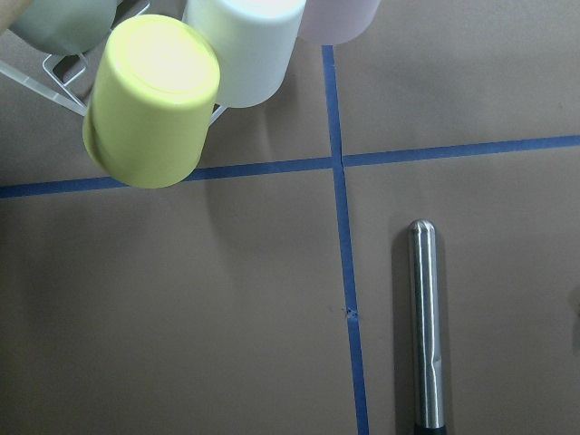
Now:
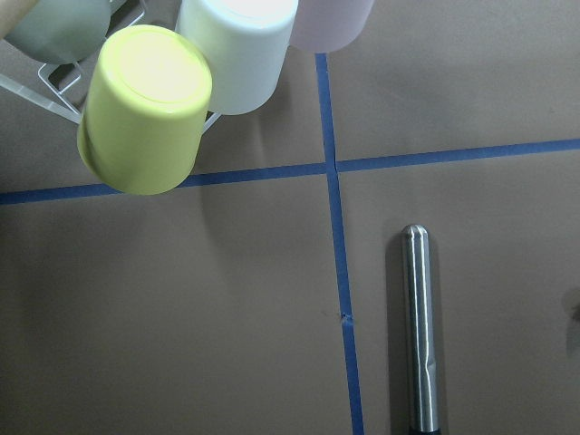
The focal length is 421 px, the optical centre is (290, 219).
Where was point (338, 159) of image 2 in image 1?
[344, 154]
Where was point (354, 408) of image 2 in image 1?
[359, 404]
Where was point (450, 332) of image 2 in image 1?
[456, 328]
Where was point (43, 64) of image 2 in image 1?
[48, 55]
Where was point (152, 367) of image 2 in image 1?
[157, 361]
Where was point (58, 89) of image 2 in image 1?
[62, 81]
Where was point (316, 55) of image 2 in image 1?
[323, 48]
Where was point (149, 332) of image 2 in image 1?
[153, 326]
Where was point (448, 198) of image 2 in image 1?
[455, 194]
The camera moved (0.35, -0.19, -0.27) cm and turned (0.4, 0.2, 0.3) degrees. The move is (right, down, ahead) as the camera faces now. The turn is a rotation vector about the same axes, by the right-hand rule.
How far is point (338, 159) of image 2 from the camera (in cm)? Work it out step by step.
In image 1: (344, 154)
Lens distortion: small
Corrected for the turn = (344, 154) rotated by (-0.4, -0.2, -0.3) degrees = (342, 157)
Parallax in x = 342 - 338 = 4 px, too small to triangulate
Depth by eye ≈ 36.9 cm
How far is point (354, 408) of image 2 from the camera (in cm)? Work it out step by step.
In image 1: (359, 404)
Lens distortion: small
Corrected for the turn = (359, 404) rotated by (-0.4, -0.2, -0.3) degrees = (359, 407)
Parallax in x = 359 - 354 = 5 px, too small to triangulate
Depth by eye ≈ 36.9 cm
